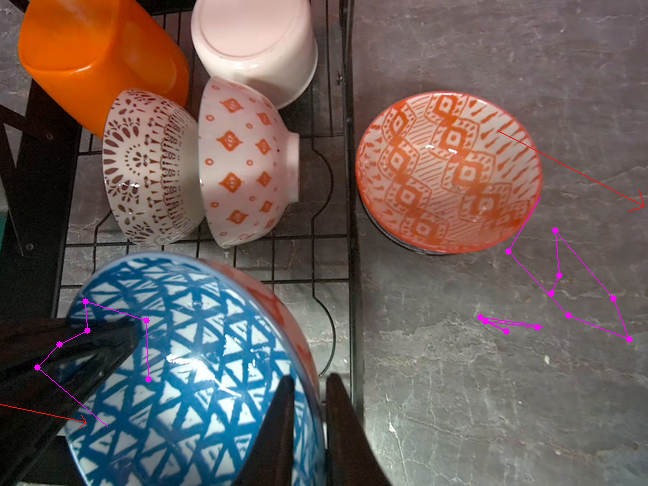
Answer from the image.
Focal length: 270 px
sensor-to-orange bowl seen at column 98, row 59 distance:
19 centimetres
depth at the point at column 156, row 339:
14 centimetres
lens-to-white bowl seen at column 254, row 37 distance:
21 centimetres
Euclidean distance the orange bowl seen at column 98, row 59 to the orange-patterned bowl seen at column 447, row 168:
28 centimetres
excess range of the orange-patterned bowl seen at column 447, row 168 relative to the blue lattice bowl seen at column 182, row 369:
9 centimetres
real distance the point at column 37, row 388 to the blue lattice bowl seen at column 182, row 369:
6 centimetres
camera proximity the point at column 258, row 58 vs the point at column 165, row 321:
the point at column 165, row 321
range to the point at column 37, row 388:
11 centimetres
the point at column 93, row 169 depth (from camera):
27 centimetres
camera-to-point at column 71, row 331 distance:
11 centimetres
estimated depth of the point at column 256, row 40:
21 centimetres
